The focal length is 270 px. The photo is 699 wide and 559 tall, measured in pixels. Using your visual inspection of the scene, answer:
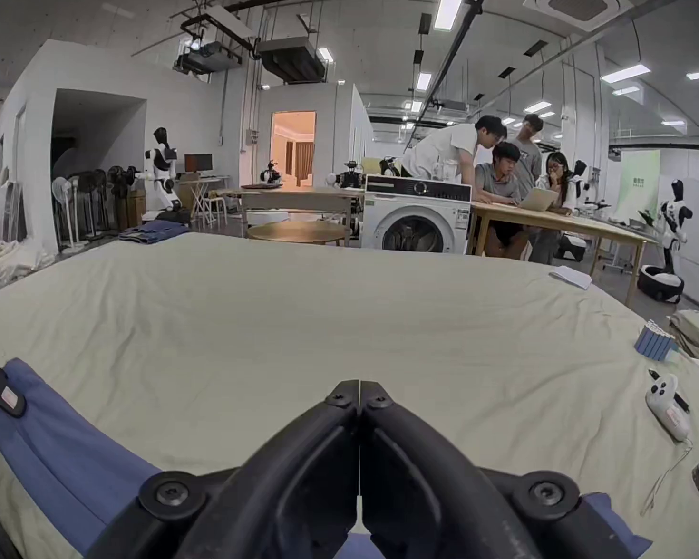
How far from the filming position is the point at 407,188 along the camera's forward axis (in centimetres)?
133.9

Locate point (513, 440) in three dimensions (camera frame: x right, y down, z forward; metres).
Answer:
(0.186, 0.189, 0.238)

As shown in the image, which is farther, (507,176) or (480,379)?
(507,176)

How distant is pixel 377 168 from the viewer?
6.999 m

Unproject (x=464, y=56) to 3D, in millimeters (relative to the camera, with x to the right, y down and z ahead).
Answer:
(3477, -6780, 5855)

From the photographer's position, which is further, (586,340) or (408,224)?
(408,224)

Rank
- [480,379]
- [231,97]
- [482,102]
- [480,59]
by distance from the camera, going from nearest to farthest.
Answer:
1. [480,379]
2. [231,97]
3. [480,59]
4. [482,102]

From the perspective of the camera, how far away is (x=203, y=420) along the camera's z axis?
0.254 metres

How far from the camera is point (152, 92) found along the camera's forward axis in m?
3.219

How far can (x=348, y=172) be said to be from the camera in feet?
8.834

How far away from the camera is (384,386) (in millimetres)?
334

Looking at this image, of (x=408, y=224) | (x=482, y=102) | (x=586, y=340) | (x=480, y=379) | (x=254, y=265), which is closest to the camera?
(x=480, y=379)

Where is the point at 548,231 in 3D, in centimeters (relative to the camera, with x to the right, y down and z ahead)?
(165.9, -38.0, 184.0)

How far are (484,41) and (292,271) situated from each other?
27.821 feet

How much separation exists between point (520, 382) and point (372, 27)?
27.136 feet

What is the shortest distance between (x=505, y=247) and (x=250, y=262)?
1.982 meters

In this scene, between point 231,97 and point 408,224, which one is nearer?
point 408,224

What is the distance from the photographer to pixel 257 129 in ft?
18.775

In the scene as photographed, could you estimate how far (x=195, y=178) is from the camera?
4.341 m

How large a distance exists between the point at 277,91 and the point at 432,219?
243.92 inches

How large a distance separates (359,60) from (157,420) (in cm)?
979.9

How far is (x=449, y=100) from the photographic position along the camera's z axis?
23.839 feet

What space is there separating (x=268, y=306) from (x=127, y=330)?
0.282 m
